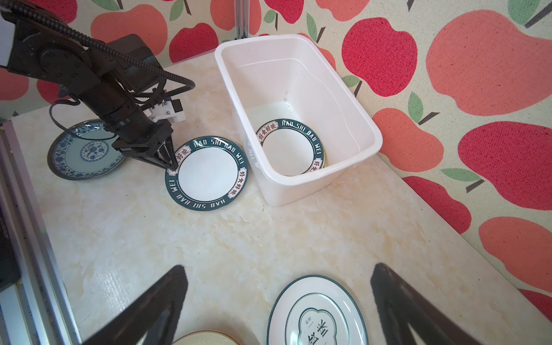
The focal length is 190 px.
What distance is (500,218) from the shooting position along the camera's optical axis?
422 mm

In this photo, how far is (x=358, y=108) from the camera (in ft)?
1.226

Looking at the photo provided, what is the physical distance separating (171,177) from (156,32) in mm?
443

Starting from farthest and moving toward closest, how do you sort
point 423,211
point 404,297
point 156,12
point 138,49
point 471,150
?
point 156,12
point 423,211
point 471,150
point 138,49
point 404,297

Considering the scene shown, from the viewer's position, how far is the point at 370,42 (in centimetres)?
45.2

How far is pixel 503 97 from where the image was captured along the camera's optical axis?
0.337 meters

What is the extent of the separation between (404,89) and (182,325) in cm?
62.5

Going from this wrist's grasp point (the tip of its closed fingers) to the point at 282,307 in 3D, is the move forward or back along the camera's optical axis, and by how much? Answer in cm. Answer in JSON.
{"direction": "forward", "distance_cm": 25.7}

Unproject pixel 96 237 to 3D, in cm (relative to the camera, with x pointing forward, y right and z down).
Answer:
(36.3, -34.5, 12.9)

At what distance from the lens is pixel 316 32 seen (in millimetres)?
538

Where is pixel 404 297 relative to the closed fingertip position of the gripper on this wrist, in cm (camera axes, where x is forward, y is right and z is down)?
(-2.2, 4.8, -0.4)

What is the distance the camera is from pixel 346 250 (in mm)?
422

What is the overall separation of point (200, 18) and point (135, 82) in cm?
45.7

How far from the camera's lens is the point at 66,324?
0.306m

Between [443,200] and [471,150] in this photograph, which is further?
[443,200]

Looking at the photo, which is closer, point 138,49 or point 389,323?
point 389,323

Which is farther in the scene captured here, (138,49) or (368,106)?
(368,106)

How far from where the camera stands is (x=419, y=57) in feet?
1.302

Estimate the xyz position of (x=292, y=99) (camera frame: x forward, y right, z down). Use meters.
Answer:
(0.577, 0.039, -0.184)

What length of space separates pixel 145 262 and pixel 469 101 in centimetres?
67.8

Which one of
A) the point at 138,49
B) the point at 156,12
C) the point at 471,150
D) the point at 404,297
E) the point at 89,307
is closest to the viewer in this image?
the point at 404,297

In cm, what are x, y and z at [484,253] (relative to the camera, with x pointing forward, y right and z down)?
(48.1, 51.3, 20.7)

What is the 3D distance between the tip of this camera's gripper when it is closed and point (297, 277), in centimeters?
33.2

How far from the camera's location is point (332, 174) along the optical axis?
0.301 meters

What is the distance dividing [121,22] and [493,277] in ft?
3.560

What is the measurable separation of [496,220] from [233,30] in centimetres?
94.6

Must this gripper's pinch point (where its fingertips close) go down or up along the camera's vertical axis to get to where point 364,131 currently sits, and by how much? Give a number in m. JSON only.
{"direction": "up", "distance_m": 0.111}
